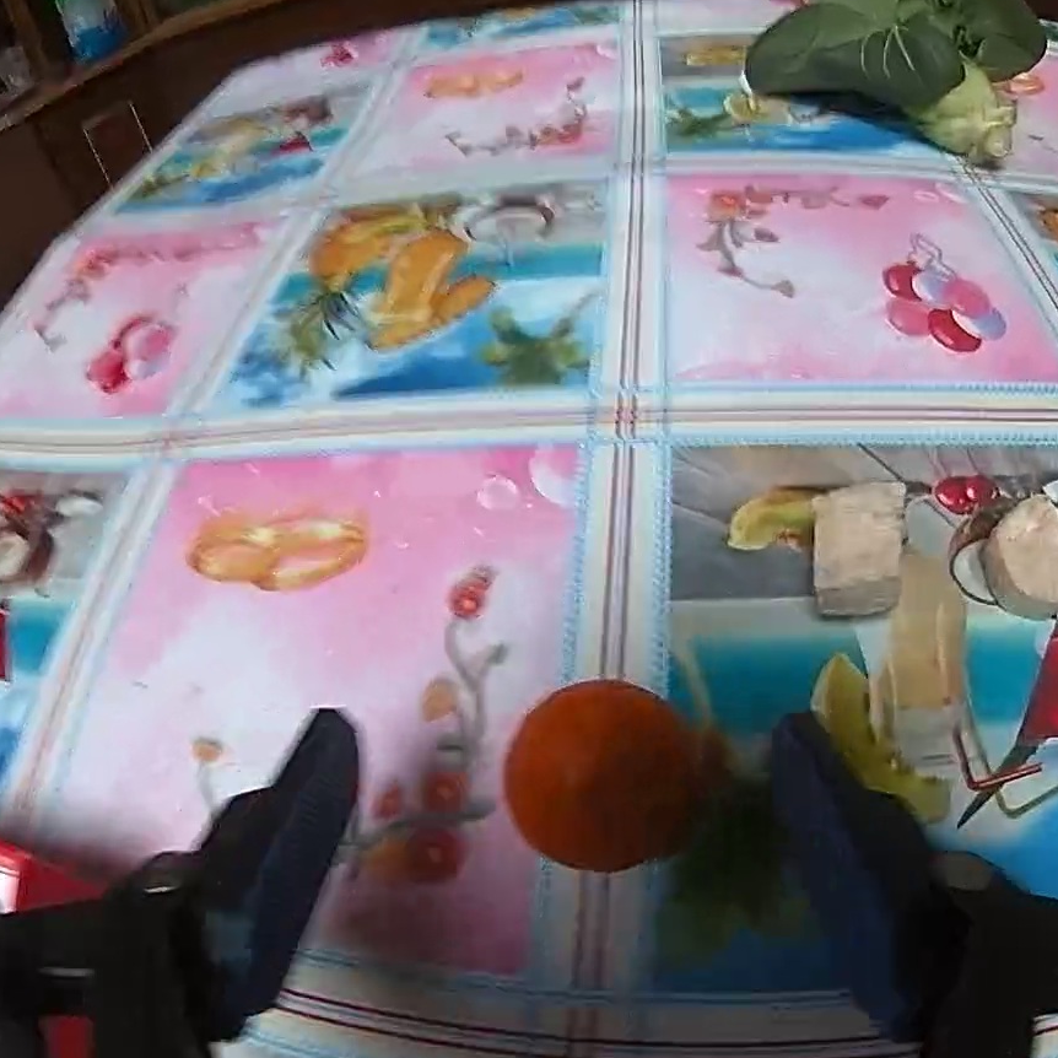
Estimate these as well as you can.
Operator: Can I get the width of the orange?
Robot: It measures about 1.3 inches.
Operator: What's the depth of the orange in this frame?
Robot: Around 4.5 inches.
